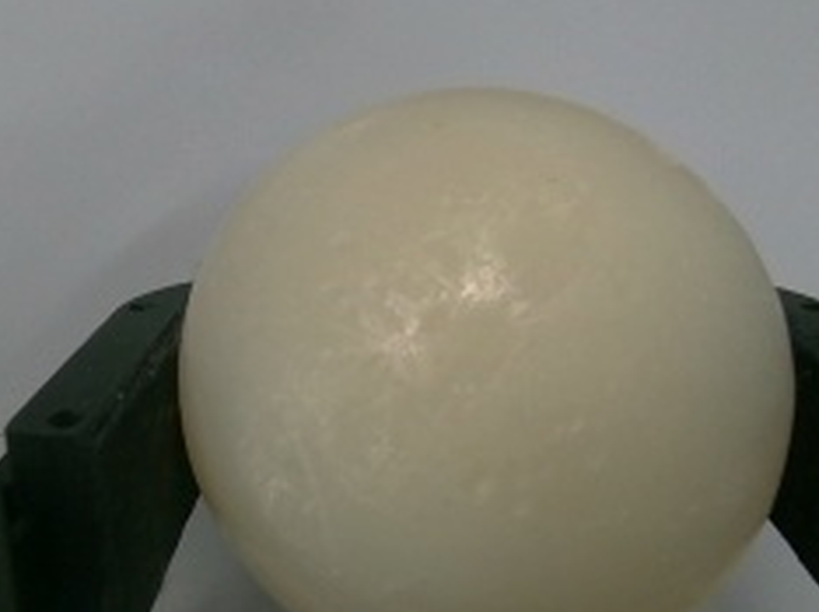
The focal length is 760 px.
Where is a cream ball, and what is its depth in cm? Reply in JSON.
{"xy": [484, 361], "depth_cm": 6.8}
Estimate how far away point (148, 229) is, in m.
0.132
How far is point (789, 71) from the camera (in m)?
0.151
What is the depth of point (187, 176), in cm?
13.6
